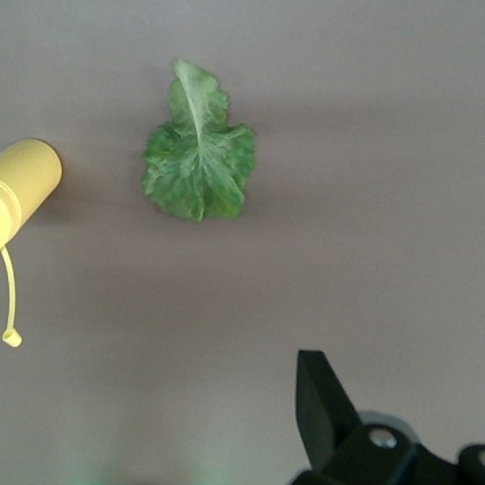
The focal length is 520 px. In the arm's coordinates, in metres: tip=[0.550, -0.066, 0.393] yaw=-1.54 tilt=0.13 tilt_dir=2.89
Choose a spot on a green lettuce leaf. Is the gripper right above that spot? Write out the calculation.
Green lettuce leaf: pixel (199, 152)
Where the gripper would land: (182, 140)
Gap right in the picture ≈ 0.018 m
Gap up in the picture ≈ -0.011 m
Picture right, in the arm's axes = (cos(yaw), sin(yaw)) = (cos(-1.54), sin(-1.54)) = (0.031, -1.000)
Picture up, in the arm's axes = (-sin(yaw), cos(yaw)) = (1.000, 0.031)
Move = gap right · picture right + gap up · picture up = 0.018 · (0.031, -1.000) + (-0.011) · (1.000, 0.031) = (-0.010, -0.018) m
New position = tip + move = (0.550, -0.066) + (-0.010, -0.018) = (0.540, -0.084) m
Distance to move = √((-0.010)² + (-0.018)²) = 0.021 m
Lined up (within 0.02 m)? 0.021 ≥ 0.02, so no
